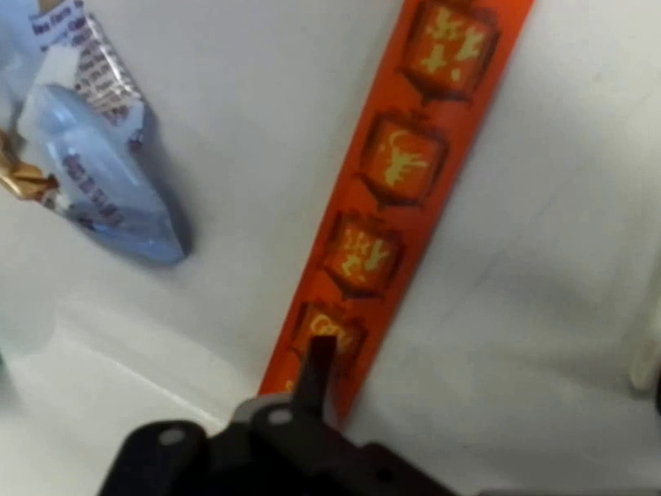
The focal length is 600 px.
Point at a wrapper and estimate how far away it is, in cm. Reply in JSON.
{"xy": [6, 66], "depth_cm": 13.5}
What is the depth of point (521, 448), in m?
0.177
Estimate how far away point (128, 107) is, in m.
0.147
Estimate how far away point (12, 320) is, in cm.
19.1
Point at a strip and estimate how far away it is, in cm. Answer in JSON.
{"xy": [450, 47], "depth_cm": 13.5}
